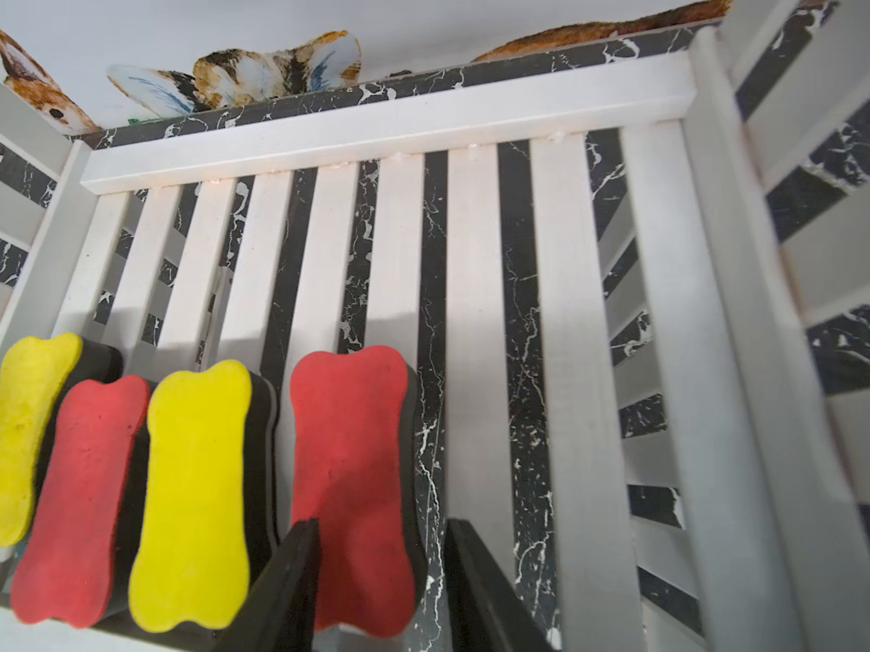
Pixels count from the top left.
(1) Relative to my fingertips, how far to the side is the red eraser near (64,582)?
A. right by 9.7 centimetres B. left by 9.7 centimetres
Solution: B.
